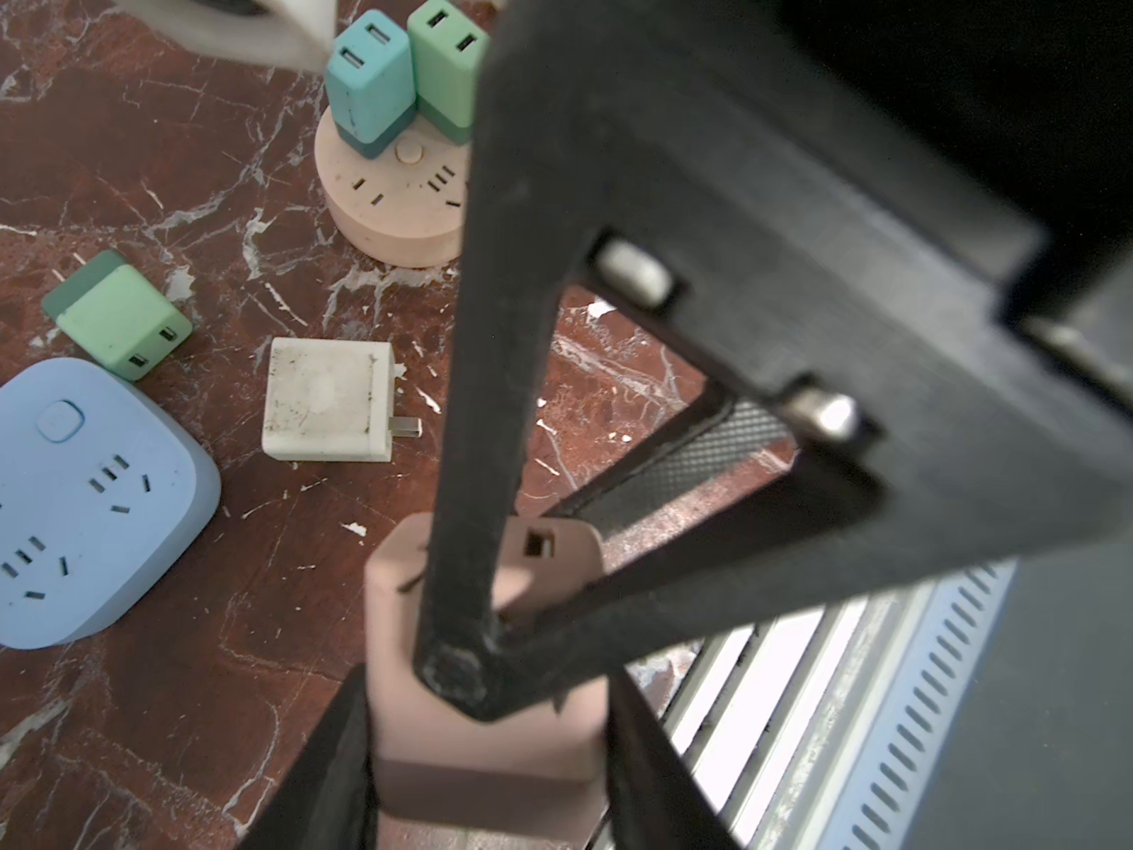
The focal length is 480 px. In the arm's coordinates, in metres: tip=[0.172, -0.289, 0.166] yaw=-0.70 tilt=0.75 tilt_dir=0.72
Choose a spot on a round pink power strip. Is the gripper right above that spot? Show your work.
Round pink power strip: pixel (399, 196)
Where the gripper would land: (503, 699)
Offset right in the picture: about -0.039 m
Offset up in the picture: about 0.204 m
Picture right, in the arm's axes = (cos(yaw), sin(yaw)) = (cos(-0.70), sin(-0.70)) = (0.765, -0.644)
Picture up, in the arm's axes = (-sin(yaw), cos(yaw)) = (0.644, 0.765)
Move = offset right * picture right + offset up * picture up = -0.039 * (0.765, -0.644) + 0.204 * (0.644, 0.765) = (0.102, 0.181) m
Target = tip + move = (0.172, -0.289) + (0.102, 0.181) = (0.274, -0.108) m
Distance to move = sqrt(0.102^2 + 0.181^2) = 0.208 m
Lined up (within 0.02 m)? 0.208 >= 0.02, so no
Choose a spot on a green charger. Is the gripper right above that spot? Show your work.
Green charger: pixel (110, 311)
Where the gripper would land: (503, 699)
Offset right in the picture: about -0.169 m
Offset up in the picture: about 0.134 m
Picture right, in the arm's axes = (cos(yaw), sin(yaw)) = (cos(-0.70), sin(-0.70)) = (0.765, -0.644)
Picture up, in the arm's axes = (-sin(yaw), cos(yaw)) = (0.644, 0.765)
Move = offset right * picture right + offset up * picture up = -0.169 * (0.765, -0.644) + 0.134 * (0.644, 0.765) = (-0.043, 0.211) m
Target = tip + move = (0.172, -0.289) + (-0.043, 0.211) = (0.129, -0.078) m
Distance to move = sqrt((-0.043)^2 + 0.211^2) = 0.215 m
Lined up (within 0.02 m)? 0.215 >= 0.02, so no
